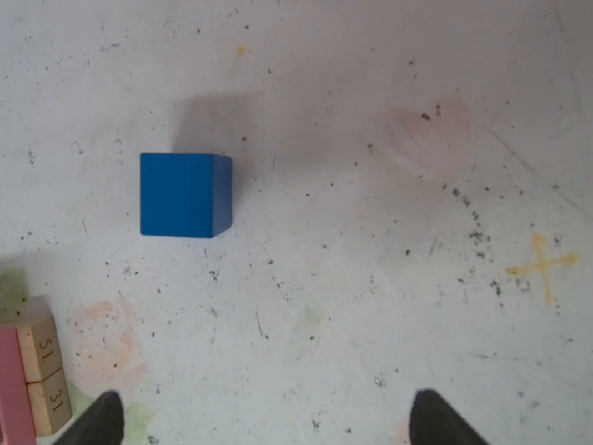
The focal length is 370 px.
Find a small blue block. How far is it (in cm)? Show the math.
Position in the image: (187, 183)
Endpoints: (186, 154), (186, 236)
Span in pixels = 236 - 154 = 82 px
Real span ≈ 2.9 cm
Distance from the camera = focal length * real span / span in pixels = 370 * 2.9 / 82 = 13.1 cm
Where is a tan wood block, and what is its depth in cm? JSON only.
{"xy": [50, 400], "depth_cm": 17.8}
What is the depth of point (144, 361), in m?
0.181
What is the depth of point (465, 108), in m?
0.150
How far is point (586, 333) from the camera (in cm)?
14.8
